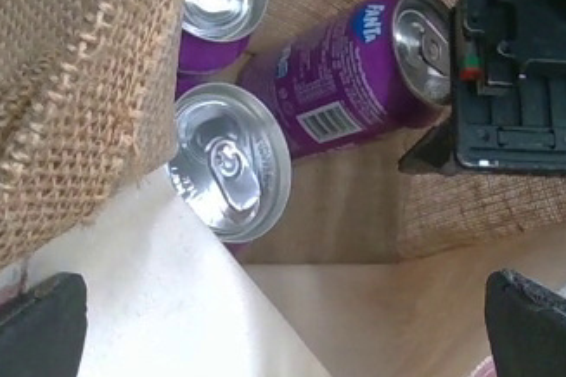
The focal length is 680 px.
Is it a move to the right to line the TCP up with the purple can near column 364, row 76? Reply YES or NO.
YES.
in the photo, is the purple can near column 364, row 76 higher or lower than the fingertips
In the photo, the purple can near column 364, row 76 appears higher than the fingertips.
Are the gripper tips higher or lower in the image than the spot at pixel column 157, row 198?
The gripper tips are lower in the image.
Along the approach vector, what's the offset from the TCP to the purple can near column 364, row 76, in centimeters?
About 14.3 cm, forward only.
